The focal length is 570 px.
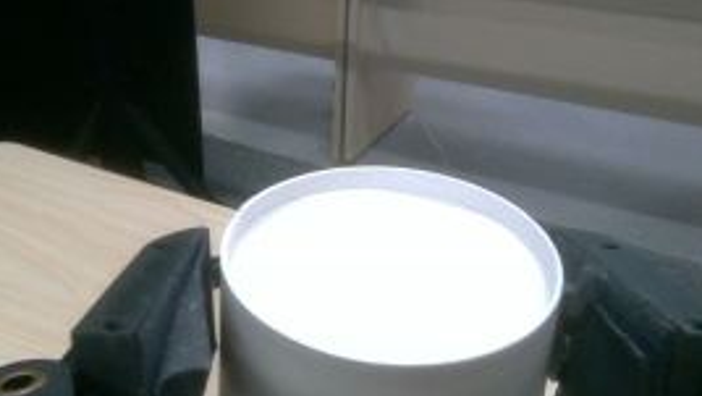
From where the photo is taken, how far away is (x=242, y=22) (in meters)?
1.718

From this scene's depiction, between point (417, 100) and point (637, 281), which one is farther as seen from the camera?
point (417, 100)

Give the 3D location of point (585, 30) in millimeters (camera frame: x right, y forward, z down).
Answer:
(520, 1310, -372)

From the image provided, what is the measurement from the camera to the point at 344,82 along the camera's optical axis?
5.340 ft

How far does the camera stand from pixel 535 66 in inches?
54.84

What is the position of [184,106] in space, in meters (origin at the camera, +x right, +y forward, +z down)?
(-0.394, 1.341, -0.216)

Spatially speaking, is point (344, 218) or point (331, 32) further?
point (331, 32)

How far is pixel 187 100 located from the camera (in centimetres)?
133.9

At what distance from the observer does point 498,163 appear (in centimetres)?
176.6

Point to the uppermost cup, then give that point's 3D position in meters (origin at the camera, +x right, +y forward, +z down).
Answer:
[386, 281], at (0.005, 0.087, 0.013)

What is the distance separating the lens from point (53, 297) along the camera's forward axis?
0.297 metres

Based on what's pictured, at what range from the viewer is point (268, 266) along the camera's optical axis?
0.088m

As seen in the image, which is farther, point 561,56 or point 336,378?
point 561,56

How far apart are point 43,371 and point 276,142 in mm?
1774

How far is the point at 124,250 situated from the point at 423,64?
4.195 ft

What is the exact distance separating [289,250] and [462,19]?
1.424m

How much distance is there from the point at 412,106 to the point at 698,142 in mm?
947

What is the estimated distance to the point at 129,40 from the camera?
1.154 meters
